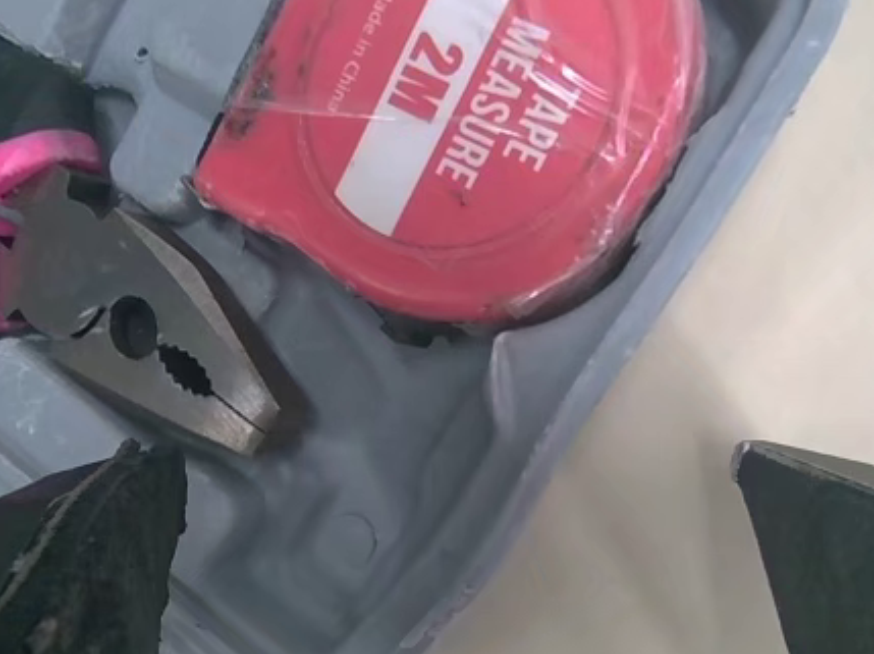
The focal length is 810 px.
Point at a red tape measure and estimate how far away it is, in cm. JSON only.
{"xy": [461, 133], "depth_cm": 8.6}
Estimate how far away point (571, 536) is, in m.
0.10
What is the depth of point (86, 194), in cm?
10.6
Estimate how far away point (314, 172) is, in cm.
9.3
